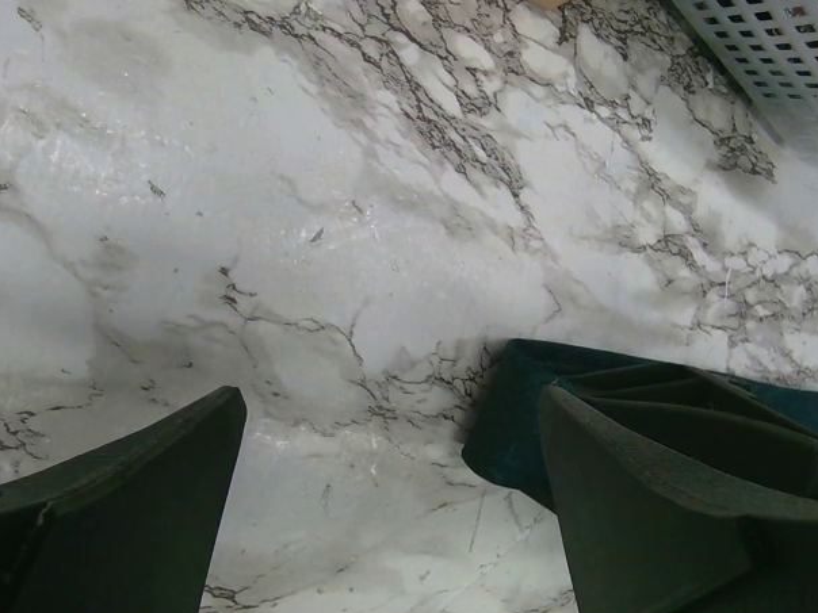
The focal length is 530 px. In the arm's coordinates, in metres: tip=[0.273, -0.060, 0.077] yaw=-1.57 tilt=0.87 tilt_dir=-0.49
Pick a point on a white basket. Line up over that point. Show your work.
White basket: at (782, 48)
Going straight down, the gripper lands at: (314, 359)
Error right in the picture ≈ 0.204 m
Error up in the picture ≈ 0.134 m
Picture right, in the arm's axes = (cos(yaw), sin(yaw)) = (cos(-1.57), sin(-1.57)) = (0.001, -1.000)
Picture up, in the arm's axes = (-sin(yaw), cos(yaw)) = (1.000, 0.001)
Move = error right × picture right + error up × picture up = 0.204 × (0.001, -1.000) + 0.134 × (1.000, 0.001) = (0.134, -0.204) m
New position = tip + move = (0.273, -0.060) + (0.134, -0.204) = (0.407, -0.264) m
Length of the move = √(0.134² + (-0.204)²) = 0.244 m
Lined up to begin with (within 0.02 m)? 0.244 ≥ 0.02, so no
